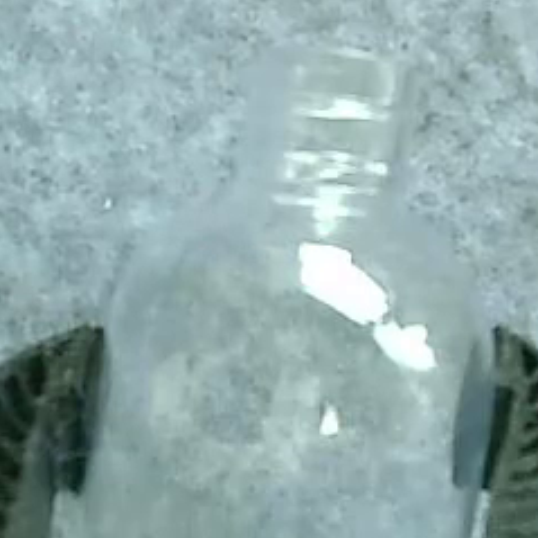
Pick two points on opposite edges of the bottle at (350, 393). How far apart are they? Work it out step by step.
Real size ≈ 4.4 cm
Edge pixels: (108, 363), (488, 410)
Size in the image = √((488 - 108)² + (410 - 363)²) = 383 px
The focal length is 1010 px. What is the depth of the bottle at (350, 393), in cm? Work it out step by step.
Distance = focal length × real size / size in the image = 1010 × 4.4 / 383 = 11.6 cm
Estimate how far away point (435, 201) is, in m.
0.166
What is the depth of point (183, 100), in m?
0.168
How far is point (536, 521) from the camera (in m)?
0.094
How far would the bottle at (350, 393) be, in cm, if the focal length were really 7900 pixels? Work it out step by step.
Distance = focal length × real size / size in the image = 7900 × 4.4 / 383 = 90.8 cm
